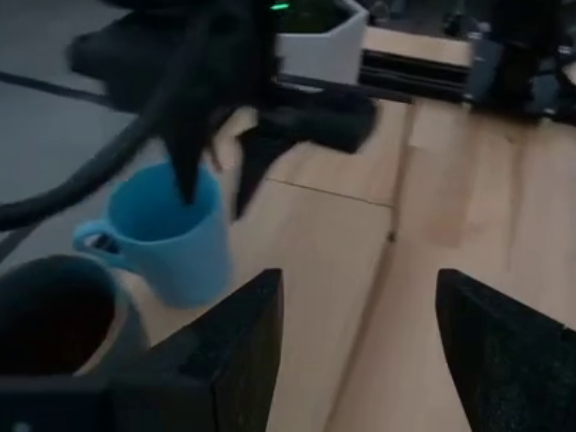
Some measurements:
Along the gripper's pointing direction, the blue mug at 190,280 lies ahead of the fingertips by 226 mm.
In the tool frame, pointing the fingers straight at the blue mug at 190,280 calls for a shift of 117 mm left and 117 mm down.
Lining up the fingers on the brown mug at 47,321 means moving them 194 mm left and 115 mm down.
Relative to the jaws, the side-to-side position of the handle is 180 mm left.
